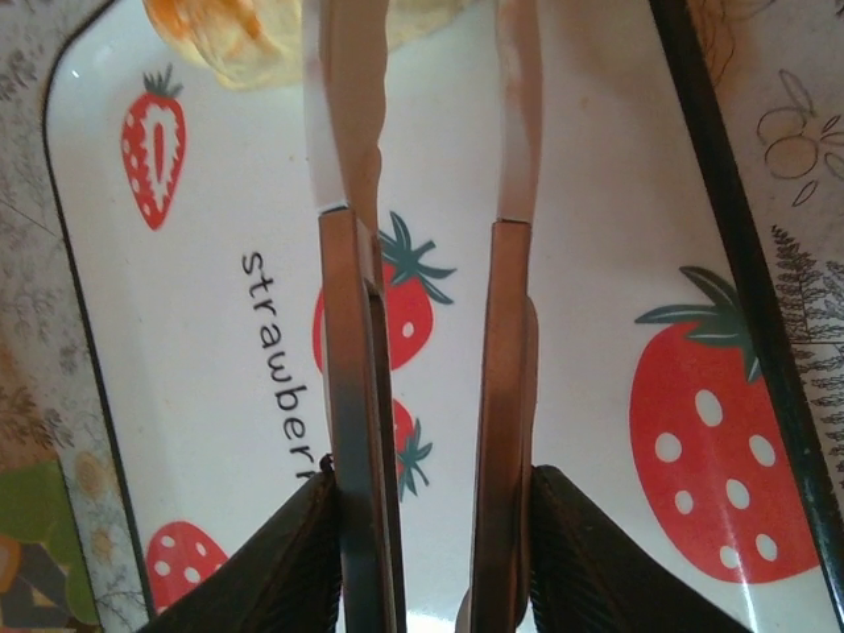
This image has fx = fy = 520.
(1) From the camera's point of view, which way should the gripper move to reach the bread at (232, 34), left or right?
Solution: Left.
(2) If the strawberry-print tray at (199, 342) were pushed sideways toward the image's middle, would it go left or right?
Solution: Right.
